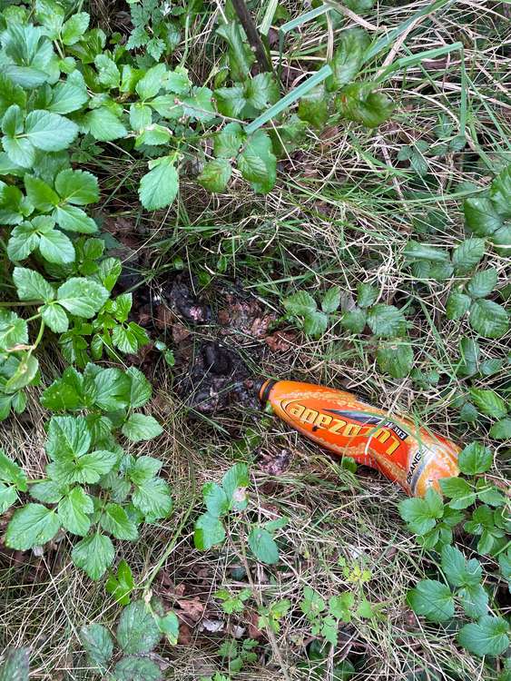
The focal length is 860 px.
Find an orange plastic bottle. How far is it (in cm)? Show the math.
Location: (364, 433)
Endpoints: (260, 386), (455, 475)
Apparent span = sqrt((455 - 260)**2 + (475 - 386)**2) = 214 px
Actual span ~ 22.2 cm
Distance from the camera = focal length * actual span / apparent span = 860 * 22.2 / 214 = 89.2 cm
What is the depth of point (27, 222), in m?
0.742
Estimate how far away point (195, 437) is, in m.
0.905
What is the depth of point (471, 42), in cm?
89.5
